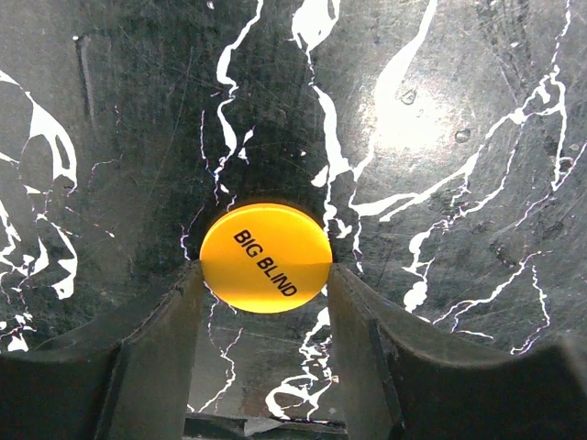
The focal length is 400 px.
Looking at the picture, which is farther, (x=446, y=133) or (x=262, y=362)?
(x=262, y=362)

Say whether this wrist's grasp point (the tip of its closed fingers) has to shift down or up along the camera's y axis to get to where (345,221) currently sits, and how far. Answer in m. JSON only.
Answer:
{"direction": "up", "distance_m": 0.019}

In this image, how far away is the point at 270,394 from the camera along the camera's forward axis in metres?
0.190

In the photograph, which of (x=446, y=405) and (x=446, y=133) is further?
(x=446, y=133)

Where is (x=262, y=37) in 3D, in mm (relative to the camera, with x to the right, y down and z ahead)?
(-8, -50, 107)

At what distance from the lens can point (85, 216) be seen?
0.437 feet

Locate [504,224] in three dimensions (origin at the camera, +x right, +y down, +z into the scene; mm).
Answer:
(75, 1, 144)

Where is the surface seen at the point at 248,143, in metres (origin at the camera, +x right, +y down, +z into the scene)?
(-0.014, -0.024, 0.123)

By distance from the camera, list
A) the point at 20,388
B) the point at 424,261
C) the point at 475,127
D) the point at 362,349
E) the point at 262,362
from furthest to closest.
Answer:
the point at 262,362 → the point at 424,261 → the point at 475,127 → the point at 362,349 → the point at 20,388

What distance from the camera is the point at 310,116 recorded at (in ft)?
0.393

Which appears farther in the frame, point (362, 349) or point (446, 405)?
point (362, 349)

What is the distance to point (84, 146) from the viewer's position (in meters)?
0.120

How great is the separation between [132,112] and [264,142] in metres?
0.040

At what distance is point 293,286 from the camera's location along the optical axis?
5.79 inches

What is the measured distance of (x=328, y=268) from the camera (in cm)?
13.7

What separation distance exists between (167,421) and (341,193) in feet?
0.278

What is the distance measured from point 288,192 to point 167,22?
2.42 inches

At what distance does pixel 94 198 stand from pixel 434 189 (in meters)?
0.114

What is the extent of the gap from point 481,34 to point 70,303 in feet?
0.558

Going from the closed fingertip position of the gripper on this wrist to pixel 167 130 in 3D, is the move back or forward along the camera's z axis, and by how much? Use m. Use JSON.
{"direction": "back", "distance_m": 0.030}

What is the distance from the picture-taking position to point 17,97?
11.1cm

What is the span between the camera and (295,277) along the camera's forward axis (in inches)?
5.72

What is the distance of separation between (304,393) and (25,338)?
129 millimetres

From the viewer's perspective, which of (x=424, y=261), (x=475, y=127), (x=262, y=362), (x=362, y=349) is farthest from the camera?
(x=262, y=362)

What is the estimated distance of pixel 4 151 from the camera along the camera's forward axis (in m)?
0.119

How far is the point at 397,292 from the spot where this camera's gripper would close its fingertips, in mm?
54

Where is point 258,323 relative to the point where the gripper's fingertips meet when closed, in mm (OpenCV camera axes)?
(-3, 24, 15)
